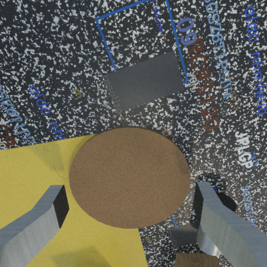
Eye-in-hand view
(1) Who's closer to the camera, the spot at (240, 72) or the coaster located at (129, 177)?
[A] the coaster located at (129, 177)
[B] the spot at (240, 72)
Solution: B
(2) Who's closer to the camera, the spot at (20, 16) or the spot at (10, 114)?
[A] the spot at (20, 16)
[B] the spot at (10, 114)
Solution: A
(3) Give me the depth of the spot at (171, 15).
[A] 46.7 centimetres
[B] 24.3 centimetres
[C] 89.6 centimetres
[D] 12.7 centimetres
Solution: D
